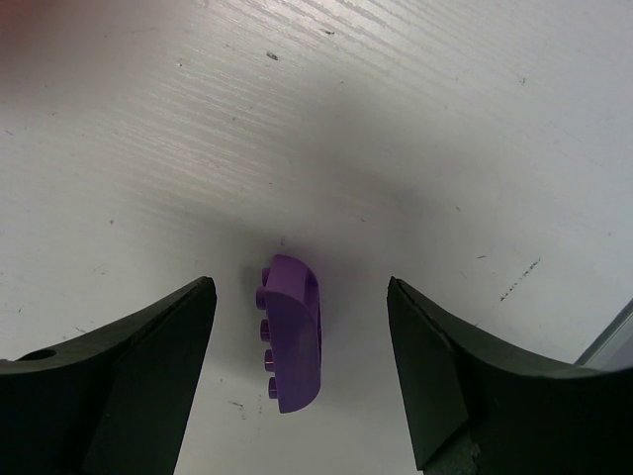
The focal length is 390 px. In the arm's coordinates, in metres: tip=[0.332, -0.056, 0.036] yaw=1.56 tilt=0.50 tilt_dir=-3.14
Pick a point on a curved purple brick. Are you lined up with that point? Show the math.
Curved purple brick: at (292, 332)
Going straight down, the gripper lands at: (301, 280)
Error right in the picture ≈ -0.003 m
Error up in the picture ≈ -0.018 m
Picture right, in the arm's axes = (cos(yaw), sin(yaw)) = (cos(1.56), sin(1.56)) = (0.011, 1.000)
Picture up, in the arm's axes = (-sin(yaw), cos(yaw)) = (-1.000, 0.011)
Move = error right × picture right + error up × picture up = -0.003 × (0.011, 1.000) + (-0.018) × (-1.000, 0.011) = (0.018, -0.003) m
Target = tip + move = (0.332, -0.056) + (0.018, -0.003) = (0.350, -0.059) m
Length of the move = √(0.018² + (-0.003)²) = 0.018 m
Lined up (within 0.02 m)? 0.018 < 0.02, so yes
